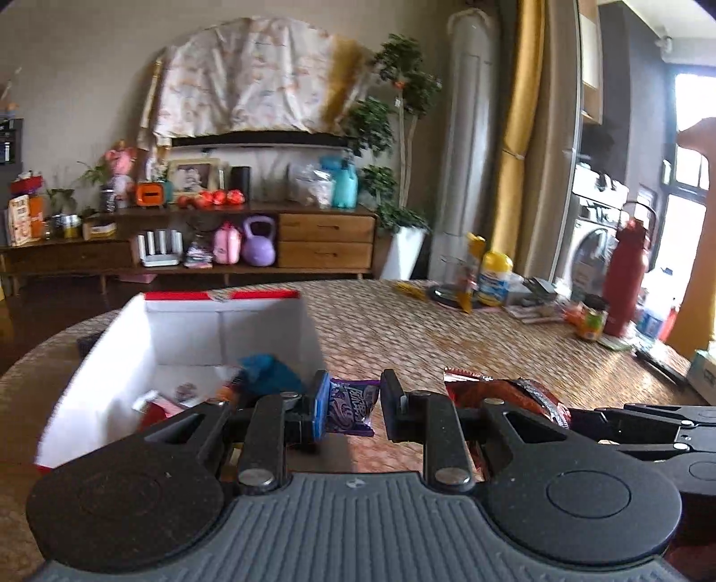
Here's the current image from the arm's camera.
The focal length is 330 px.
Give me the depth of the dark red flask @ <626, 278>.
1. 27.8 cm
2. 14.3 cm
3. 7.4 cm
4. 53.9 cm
4.
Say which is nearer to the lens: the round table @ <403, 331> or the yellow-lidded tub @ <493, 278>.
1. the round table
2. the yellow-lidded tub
1.
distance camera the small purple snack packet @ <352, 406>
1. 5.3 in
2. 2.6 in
1.
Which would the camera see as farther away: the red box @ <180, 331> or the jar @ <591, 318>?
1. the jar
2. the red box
1.
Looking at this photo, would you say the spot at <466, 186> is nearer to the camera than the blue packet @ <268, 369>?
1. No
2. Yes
1.
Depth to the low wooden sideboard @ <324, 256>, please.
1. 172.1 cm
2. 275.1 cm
1.
